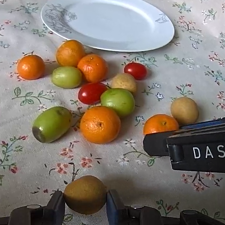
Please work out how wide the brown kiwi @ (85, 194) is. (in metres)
around 0.03 m
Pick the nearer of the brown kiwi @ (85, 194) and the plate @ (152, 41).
the brown kiwi
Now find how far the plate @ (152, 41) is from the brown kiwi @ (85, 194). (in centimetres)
around 26 cm
